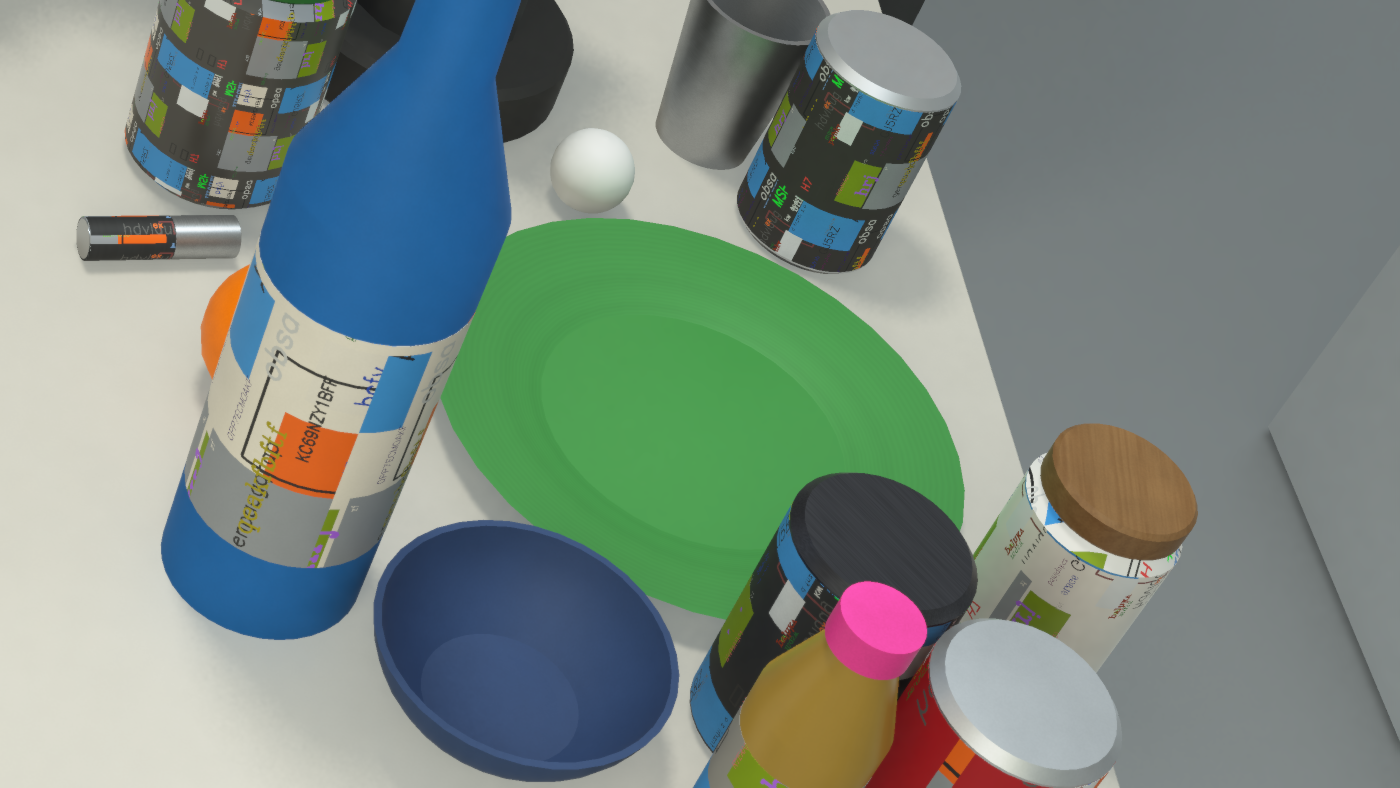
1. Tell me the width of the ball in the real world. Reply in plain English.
The ball has a width of 0.039 m.
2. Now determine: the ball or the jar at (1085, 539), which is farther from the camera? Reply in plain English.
When the ball and the jar at (1085, 539) are compared by camera distance, the farther is the ball.
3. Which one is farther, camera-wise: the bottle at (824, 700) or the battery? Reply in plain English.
Given the bottle at (824, 700) and the battery, the farther one from the lens is the battery.
